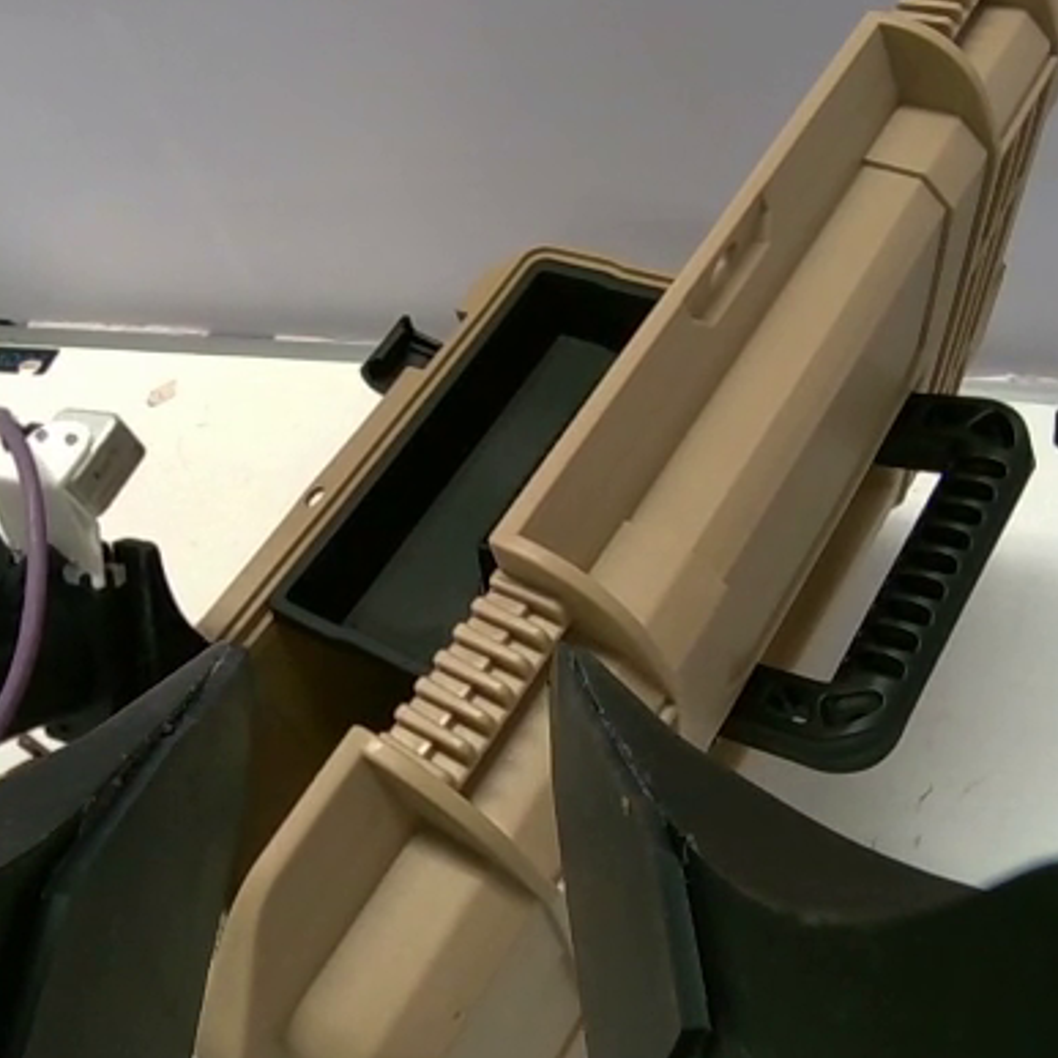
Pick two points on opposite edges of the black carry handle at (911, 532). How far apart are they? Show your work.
Physical span ≈ 13.7 cm
Edge pixels: (797, 761), (978, 399)
Span in the image = sqrt((978 - 797)^2 + (761 - 399)^2) = 405 px
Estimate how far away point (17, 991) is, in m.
0.067
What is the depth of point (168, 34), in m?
0.750
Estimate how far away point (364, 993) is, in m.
0.219
